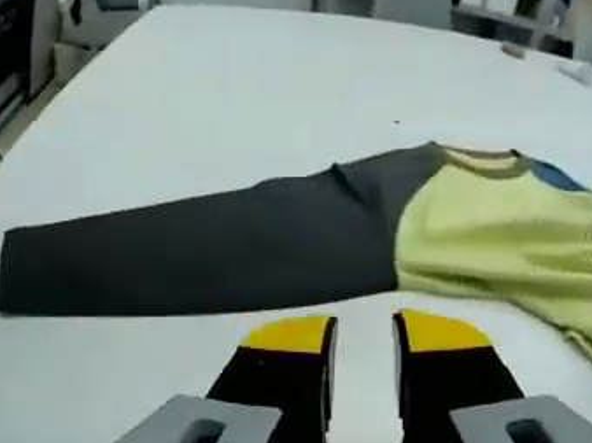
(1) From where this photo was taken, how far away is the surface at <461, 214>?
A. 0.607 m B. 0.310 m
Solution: B.
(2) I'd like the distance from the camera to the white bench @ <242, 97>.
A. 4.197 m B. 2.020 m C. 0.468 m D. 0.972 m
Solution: C.
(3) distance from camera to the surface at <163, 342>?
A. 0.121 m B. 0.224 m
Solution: B.
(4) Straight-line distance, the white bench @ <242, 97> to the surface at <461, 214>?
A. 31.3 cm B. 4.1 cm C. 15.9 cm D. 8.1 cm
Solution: A.
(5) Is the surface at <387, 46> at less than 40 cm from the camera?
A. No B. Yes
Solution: A.
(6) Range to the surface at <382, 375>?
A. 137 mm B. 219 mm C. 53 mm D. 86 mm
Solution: B.
